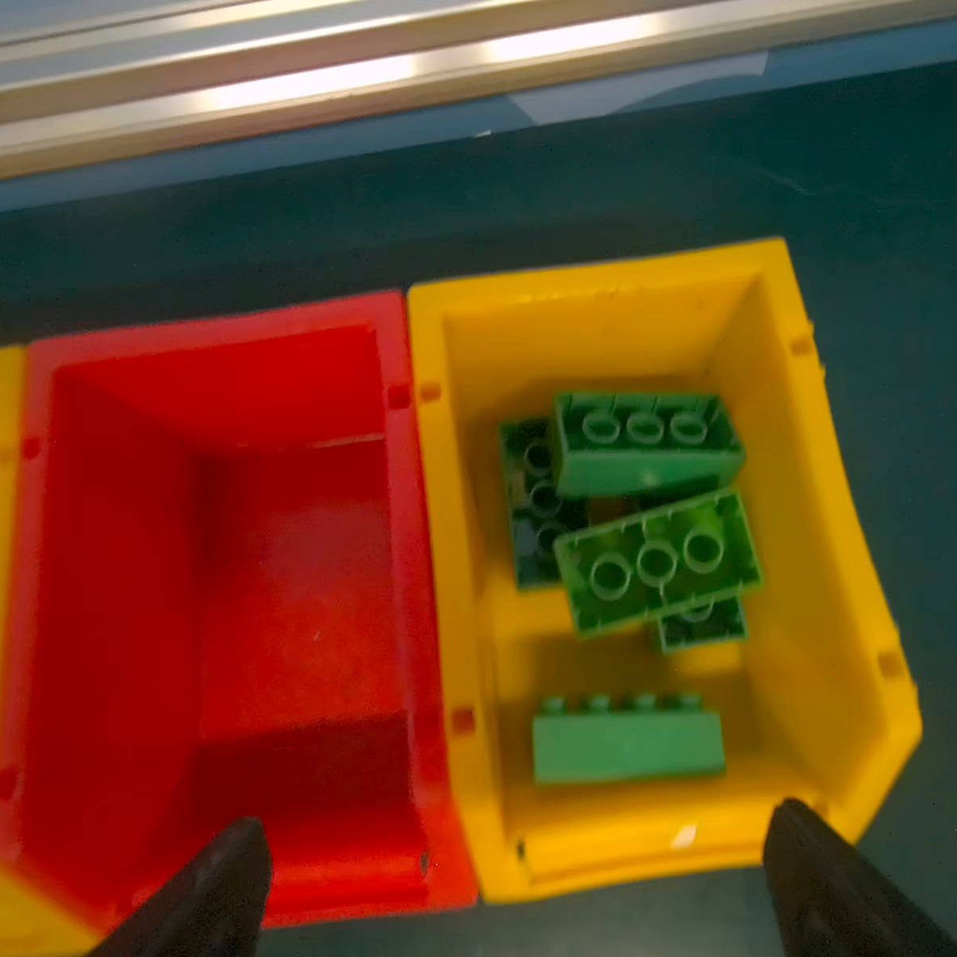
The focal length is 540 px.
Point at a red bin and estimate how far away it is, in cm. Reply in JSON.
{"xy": [221, 683], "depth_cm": 21.7}
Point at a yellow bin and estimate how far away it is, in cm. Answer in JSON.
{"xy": [694, 320], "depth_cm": 18.6}
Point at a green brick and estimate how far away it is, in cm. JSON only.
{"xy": [640, 735], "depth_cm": 17.9}
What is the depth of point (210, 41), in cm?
25.3
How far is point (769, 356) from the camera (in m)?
0.17
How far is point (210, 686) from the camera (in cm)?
21.7
